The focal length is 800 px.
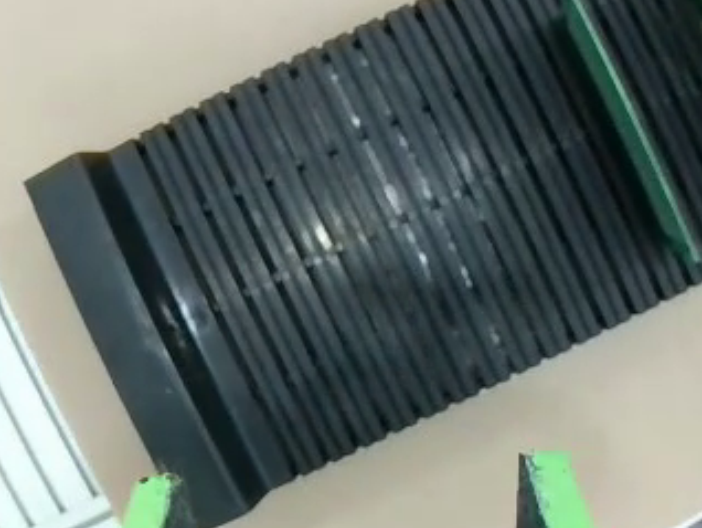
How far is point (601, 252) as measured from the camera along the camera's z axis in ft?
1.19

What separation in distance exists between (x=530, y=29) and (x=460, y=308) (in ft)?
0.44

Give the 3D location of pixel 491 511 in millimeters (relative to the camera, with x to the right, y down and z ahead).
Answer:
(70, 124, 383)

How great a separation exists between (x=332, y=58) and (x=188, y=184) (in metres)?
0.09

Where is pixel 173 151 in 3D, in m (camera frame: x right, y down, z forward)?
(-0.083, -0.052, 0.364)

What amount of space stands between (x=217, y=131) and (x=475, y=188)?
121 mm

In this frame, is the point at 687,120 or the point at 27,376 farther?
the point at 27,376

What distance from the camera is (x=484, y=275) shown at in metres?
0.36

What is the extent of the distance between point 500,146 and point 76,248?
0.20 metres

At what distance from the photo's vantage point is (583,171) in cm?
35.9

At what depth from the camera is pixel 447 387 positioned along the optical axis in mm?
361

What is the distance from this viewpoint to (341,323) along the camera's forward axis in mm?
362

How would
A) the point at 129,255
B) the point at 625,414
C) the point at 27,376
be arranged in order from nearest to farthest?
the point at 129,255 → the point at 625,414 → the point at 27,376

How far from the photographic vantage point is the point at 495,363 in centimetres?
36.0

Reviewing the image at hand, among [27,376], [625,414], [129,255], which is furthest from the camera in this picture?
[27,376]

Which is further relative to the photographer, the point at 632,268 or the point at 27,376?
the point at 27,376

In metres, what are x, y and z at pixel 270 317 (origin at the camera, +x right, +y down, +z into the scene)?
(-0.037, 0.024, 0.362)

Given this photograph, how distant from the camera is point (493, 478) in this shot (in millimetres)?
383

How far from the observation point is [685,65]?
35.6 centimetres

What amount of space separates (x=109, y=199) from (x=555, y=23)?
0.22 metres

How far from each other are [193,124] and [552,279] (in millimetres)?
181

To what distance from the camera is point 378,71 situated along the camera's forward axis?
1.181 feet

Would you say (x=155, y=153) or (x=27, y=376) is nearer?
(x=155, y=153)
